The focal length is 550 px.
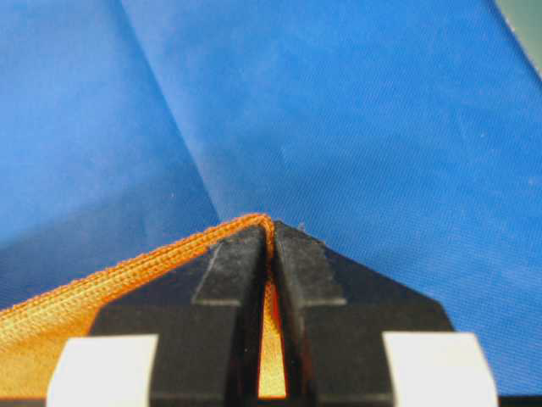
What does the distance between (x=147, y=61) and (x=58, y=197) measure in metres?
0.073

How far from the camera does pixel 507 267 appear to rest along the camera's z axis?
229 millimetres

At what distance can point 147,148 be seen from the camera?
24.2 centimetres

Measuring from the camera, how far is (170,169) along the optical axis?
0.788 ft

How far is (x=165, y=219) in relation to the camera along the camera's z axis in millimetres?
235

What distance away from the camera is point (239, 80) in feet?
0.827

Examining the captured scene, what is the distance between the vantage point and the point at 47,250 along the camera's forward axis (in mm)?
228

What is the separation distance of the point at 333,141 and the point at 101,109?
10.5 centimetres

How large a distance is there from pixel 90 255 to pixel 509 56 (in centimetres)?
21.1

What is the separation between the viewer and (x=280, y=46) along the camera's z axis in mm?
256

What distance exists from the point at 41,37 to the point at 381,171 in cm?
16.7

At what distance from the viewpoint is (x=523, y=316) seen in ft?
0.735

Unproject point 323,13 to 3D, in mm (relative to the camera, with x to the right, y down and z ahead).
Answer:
(26, -93, 259)

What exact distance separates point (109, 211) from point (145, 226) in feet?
0.055

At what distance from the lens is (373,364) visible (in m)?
0.071

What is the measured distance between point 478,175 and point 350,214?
60 millimetres

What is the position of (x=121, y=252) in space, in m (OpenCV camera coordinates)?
(-0.061, 0.017, 0.229)

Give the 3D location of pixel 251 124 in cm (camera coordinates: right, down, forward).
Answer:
(-0.7, -3.9, 24.8)
